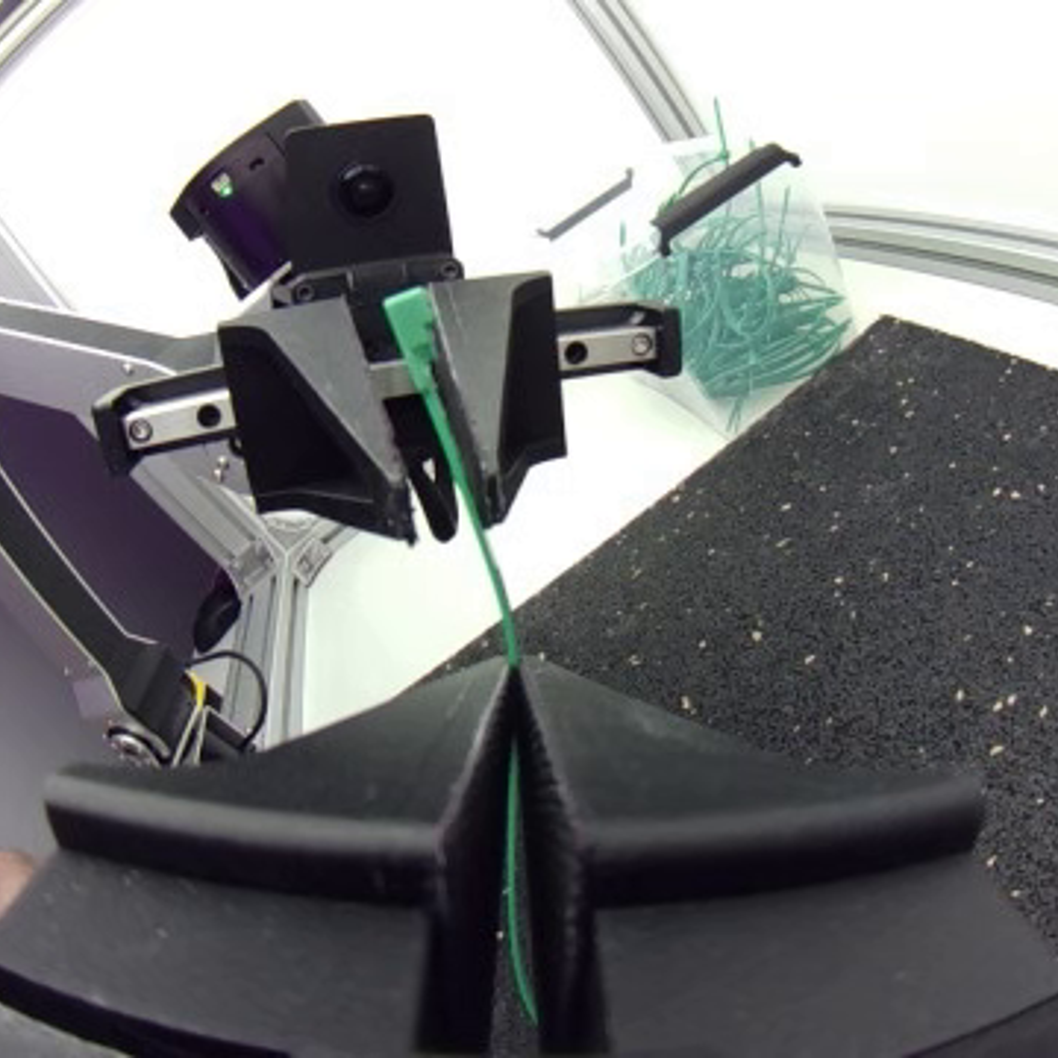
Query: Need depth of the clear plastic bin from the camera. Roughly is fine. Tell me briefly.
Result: Somewhere near 17 in.
